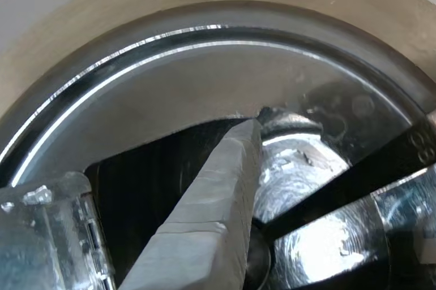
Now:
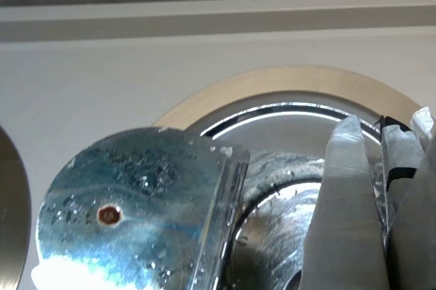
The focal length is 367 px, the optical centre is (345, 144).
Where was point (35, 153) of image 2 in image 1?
out of view
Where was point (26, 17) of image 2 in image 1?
out of view
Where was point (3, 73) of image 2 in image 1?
out of view
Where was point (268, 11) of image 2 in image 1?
out of view
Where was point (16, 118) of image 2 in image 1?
out of view
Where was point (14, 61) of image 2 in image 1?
out of view
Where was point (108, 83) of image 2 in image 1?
out of view
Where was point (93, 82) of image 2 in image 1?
out of view
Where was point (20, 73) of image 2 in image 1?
out of view
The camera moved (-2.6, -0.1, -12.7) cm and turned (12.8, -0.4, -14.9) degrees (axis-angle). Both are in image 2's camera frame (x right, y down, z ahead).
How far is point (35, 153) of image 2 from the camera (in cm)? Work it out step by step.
Match in image 1: out of view, so can't triangulate
Estimated depth: about 28.7 cm
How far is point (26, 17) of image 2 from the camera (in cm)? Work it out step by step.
Match in image 1: out of view, so can't triangulate
Estimated depth: about 29.6 cm
